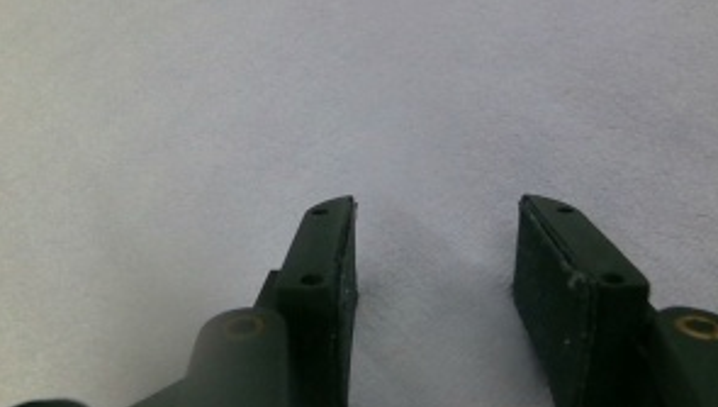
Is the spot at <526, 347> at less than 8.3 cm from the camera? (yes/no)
no
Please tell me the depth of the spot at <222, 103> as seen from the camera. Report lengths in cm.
19.1 cm
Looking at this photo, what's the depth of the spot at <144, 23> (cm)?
22.6 cm
